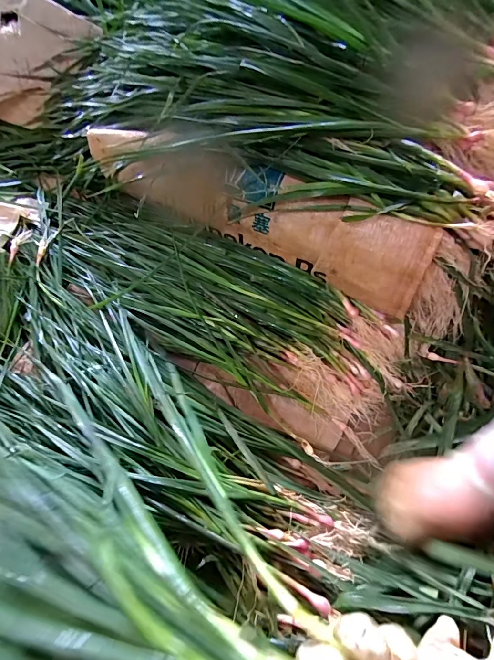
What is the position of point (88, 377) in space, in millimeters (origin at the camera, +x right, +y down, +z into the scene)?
(-218, 65, 477)

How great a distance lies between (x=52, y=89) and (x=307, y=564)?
90.5cm

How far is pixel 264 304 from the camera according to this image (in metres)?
0.515

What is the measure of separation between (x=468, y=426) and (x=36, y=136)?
93.5 cm

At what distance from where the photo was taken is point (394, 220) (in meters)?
0.404

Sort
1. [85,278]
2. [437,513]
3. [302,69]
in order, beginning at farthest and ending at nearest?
[85,278]
[302,69]
[437,513]

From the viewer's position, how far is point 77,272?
0.604 meters

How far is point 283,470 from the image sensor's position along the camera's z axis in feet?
1.530

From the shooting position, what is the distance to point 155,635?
0.614 ft

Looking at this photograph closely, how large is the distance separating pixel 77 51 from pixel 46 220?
321 millimetres

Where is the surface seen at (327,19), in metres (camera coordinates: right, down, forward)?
(0.096, -0.370, 0.413)

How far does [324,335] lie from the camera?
499 millimetres

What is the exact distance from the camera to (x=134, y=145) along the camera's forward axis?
482 millimetres

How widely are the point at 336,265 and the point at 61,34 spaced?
0.681 metres

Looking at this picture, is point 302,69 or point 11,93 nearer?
point 302,69

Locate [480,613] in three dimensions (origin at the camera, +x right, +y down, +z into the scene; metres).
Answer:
(0.212, 0.256, 0.314)

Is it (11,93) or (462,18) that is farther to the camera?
(11,93)

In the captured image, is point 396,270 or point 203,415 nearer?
point 396,270

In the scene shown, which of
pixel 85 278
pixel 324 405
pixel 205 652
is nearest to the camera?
pixel 205 652

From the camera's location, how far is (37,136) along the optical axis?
0.722 metres

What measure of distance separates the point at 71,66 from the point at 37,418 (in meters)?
0.662

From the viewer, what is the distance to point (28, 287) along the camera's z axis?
1.821ft

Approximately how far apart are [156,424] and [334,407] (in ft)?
0.808
